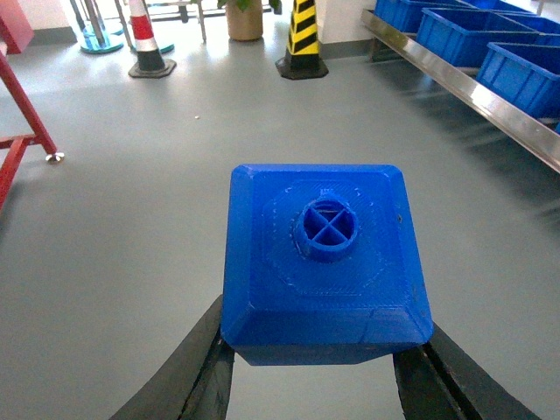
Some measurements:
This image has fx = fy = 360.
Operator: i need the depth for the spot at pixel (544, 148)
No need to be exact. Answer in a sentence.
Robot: Seen from the camera, the spot at pixel (544, 148) lies at a depth of 133 cm.
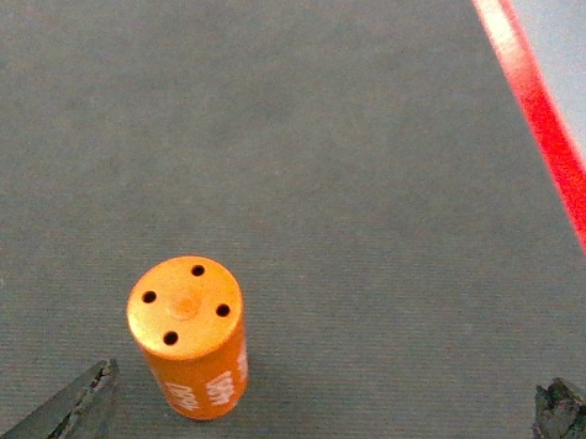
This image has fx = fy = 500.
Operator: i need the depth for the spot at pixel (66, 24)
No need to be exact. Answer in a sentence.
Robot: Seen from the camera, the spot at pixel (66, 24) lies at a depth of 45 cm.
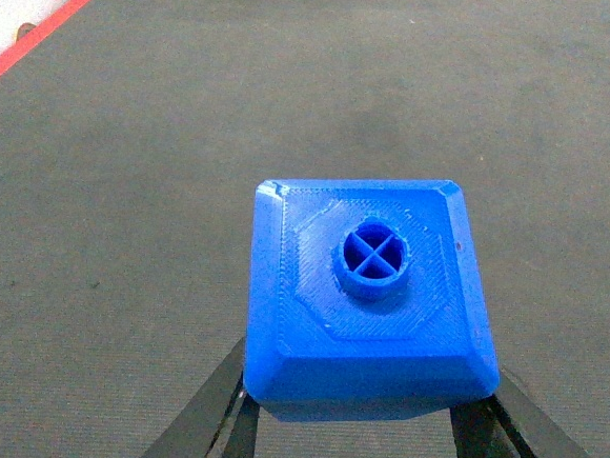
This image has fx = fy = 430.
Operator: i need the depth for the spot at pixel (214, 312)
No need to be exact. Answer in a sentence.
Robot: Seen from the camera, the spot at pixel (214, 312) lies at a depth of 33 cm.
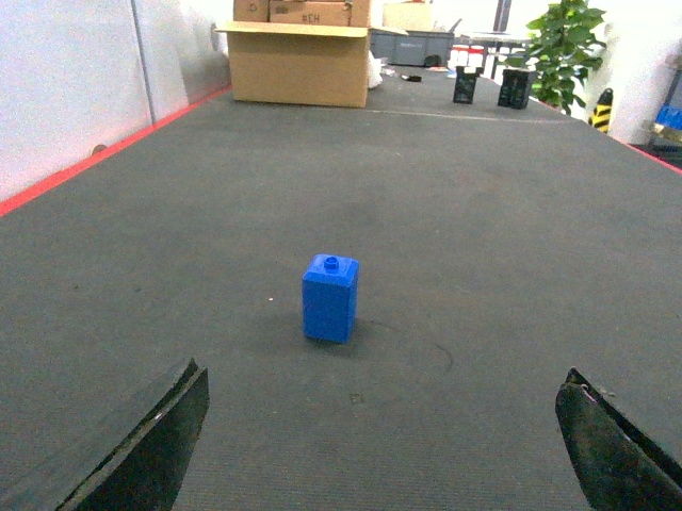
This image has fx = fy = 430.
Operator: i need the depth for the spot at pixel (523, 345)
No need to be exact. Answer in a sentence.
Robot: Seen from the camera, the spot at pixel (523, 345) lies at a depth of 42 cm.
